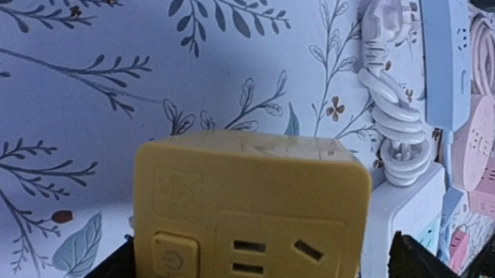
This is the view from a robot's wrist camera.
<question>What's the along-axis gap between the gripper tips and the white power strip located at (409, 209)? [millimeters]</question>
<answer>about 75 mm</answer>
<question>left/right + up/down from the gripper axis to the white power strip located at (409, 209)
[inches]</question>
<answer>right: 3.6 in; down: 2.5 in</answer>
